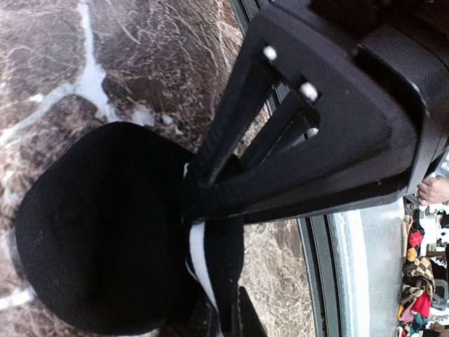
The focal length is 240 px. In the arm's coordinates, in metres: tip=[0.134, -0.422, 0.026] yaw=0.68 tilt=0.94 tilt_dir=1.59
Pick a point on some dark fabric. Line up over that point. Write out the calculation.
Dark fabric: pixel (102, 248)
Going straight down, the gripper lands at: (208, 292)
Offset right in the picture ≈ -0.049 m
Offset up in the picture ≈ 0.020 m
Picture right, in the arm's axes = (cos(yaw), sin(yaw)) = (cos(0.68), sin(0.68)) = (0.778, 0.629)
Picture up, in the arm's axes = (-sin(yaw), cos(yaw)) = (-0.629, 0.778)
Move = offset right * picture right + offset up * picture up = -0.049 * (0.778, 0.629) + 0.020 * (-0.629, 0.778) = (-0.051, -0.015) m
New position = tip + move = (0.134, -0.422) + (-0.051, -0.015) = (0.083, -0.437) m
Length of the move = sqrt((-0.051)^2 + (-0.015)^2) = 0.053 m
Lined up before the move (within 0.02 m)? 0.053 >= 0.02, so no
